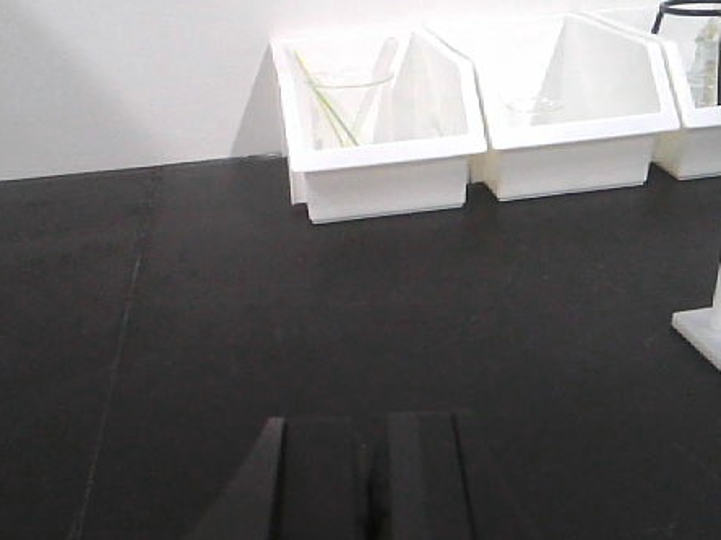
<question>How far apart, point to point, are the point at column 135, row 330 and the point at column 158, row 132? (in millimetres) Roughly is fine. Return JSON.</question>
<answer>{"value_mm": 346}</answer>
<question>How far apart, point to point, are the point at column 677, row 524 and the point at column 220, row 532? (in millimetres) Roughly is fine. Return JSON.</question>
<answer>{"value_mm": 302}</answer>
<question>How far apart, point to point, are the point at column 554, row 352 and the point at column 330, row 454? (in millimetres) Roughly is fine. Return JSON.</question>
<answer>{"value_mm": 377}</answer>
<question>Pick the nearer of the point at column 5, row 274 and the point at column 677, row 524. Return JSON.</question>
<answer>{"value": "point at column 677, row 524"}</answer>
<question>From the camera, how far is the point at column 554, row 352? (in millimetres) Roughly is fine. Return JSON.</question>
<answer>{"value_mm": 460}</answer>
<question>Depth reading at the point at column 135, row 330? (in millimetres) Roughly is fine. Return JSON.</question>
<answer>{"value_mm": 518}</answer>
